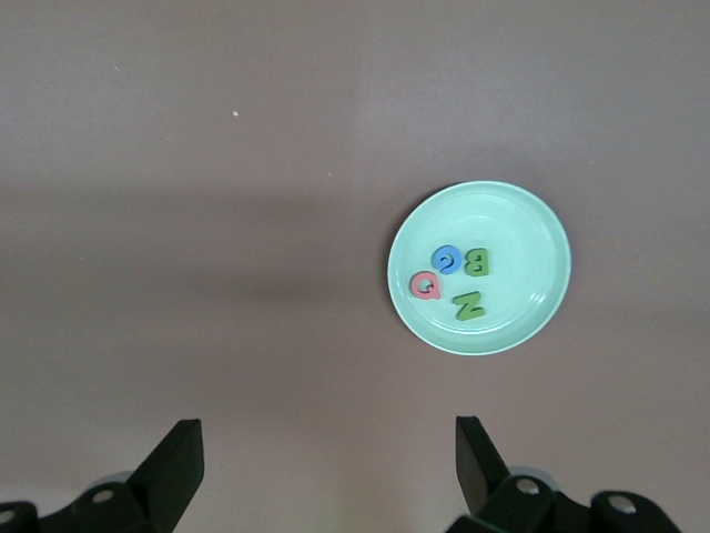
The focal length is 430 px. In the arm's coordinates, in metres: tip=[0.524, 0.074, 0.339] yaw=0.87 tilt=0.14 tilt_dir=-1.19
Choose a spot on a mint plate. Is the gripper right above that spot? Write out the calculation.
Mint plate: at (533, 278)
Going straight down, the gripper lands at: (365, 248)
Error right in the image ≈ 0.190 m
Error up in the image ≈ -0.033 m
Image right, in the arm's axes = (cos(yaw), sin(yaw)) = (cos(0.87), sin(0.87)) = (0.645, 0.764)
Image up, in the arm's axes = (-sin(yaw), cos(yaw)) = (-0.764, 0.645)
Move = error right × image right + error up × image up = 0.190 × (0.645, 0.764) + (-0.033) × (-0.764, 0.645) = (0.148, 0.124) m
Goal = tip + move = (0.524, 0.074) + (0.148, 0.124) = (0.672, 0.198) m
Length of the move = √(0.148² + 0.124²) = 0.193 m
Lined up (within 0.02 m)? 0.193 ≥ 0.02, so no
